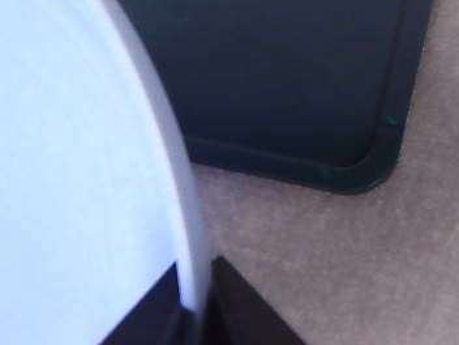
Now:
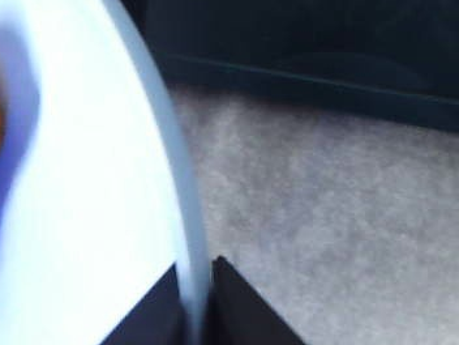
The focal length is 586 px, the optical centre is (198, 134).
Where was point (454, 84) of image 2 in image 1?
[283, 150]
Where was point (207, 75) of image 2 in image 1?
hidden
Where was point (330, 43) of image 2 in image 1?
[205, 119]
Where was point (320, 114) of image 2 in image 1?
[194, 166]
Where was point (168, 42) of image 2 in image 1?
hidden
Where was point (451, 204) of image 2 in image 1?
[278, 227]
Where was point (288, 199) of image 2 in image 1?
hidden
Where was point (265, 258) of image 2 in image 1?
hidden
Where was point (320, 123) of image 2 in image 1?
[193, 172]
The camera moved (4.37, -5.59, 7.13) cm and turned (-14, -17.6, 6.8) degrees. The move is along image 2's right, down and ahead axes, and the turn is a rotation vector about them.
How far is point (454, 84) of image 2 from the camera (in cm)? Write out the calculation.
In image 1: (283, 150)
Lens distortion: small
Without the rotation = (283, 150) rotated by (14, 17.6, -6.8) degrees = (480, -25)
Disparity in y = -25 - 84 = -109 px
Pixels from centre = -25 - 134 = -159 px
Depth = (focal length · move down - pixels from centre · move ahead) / disparity = (586 · (-5.59) - (-159) · 7.13) / (-109) = (-3275.74 - (-1133.67)) / (-109) = -2142.07 / (-109) = 19.7 cm
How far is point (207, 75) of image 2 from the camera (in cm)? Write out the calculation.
In image 1: hidden, so can't triangulate
Estimated depth ≈ 25.0 cm
